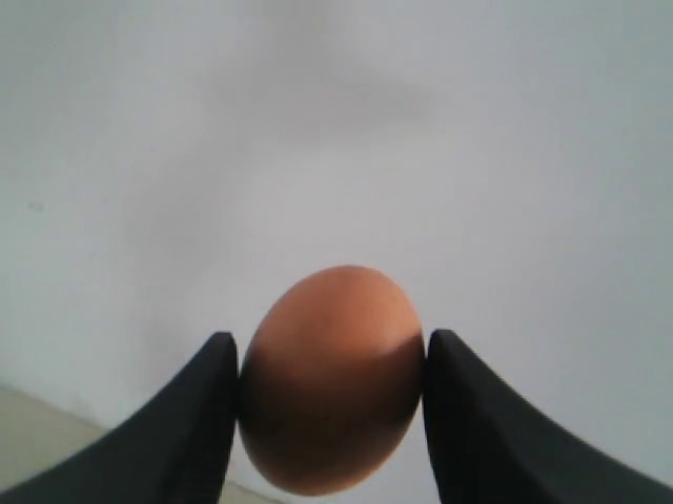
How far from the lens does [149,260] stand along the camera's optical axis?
508 millimetres

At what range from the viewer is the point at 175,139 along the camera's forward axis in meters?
0.433

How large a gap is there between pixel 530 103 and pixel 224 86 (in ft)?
0.715

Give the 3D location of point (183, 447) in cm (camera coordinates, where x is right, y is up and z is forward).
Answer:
(-2.3, -3.3, 8.0)

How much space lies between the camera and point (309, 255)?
0.426m

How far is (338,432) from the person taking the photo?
0.328 ft

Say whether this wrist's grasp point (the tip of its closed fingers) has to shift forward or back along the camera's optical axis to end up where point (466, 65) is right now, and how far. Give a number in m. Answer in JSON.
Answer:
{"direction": "forward", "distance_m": 0.201}

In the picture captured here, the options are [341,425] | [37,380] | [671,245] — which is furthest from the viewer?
[37,380]

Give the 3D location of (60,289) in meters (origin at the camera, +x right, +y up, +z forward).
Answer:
(-0.307, -0.067, 0.586)

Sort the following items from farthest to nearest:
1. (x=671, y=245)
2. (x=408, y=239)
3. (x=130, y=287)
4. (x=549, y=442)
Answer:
(x=130, y=287), (x=408, y=239), (x=671, y=245), (x=549, y=442)

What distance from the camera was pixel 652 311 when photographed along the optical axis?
1.102ft

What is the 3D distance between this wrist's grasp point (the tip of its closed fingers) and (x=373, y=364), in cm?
2.0

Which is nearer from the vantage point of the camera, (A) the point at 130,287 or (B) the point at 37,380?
(A) the point at 130,287

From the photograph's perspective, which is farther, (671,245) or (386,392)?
(671,245)

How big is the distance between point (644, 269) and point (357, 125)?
0.207 metres

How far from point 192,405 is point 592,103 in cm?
29.3

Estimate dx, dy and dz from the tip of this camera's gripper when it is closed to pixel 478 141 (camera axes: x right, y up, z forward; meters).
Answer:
(0.094, 0.089, 0.216)

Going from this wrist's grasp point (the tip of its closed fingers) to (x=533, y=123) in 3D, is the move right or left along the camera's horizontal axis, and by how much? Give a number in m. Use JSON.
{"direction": "right", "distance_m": 0.122}

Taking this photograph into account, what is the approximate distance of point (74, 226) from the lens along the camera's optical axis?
1.741 ft

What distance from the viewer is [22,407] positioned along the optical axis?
73.4cm

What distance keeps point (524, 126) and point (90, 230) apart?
0.418 m

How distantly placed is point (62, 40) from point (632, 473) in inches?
19.56

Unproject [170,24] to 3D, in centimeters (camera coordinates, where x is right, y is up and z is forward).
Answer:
(-12.2, 15.3, 38.9)

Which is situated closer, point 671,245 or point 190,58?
point 671,245

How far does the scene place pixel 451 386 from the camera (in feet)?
0.315

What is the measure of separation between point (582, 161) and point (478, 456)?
278 mm

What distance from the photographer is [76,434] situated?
69.9 cm
